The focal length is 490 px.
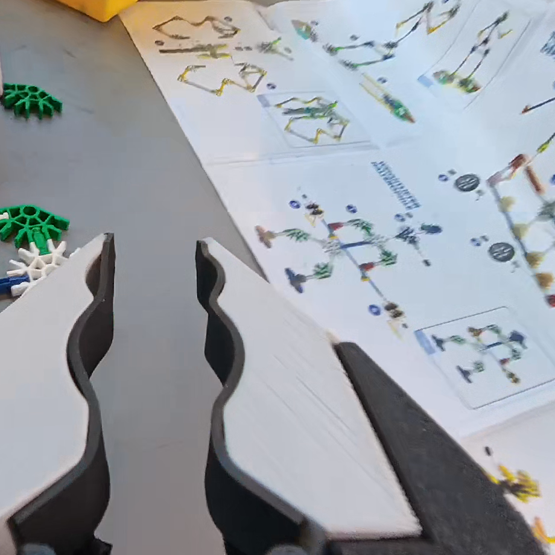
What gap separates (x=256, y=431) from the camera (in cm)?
7.7

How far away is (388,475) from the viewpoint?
75 mm

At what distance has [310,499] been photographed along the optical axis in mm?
69

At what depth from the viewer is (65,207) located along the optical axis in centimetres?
23.1

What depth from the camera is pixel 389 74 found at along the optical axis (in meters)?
0.43

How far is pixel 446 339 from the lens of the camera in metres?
0.28

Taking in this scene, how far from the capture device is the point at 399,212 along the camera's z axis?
336 mm

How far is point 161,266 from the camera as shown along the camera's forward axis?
0.23m
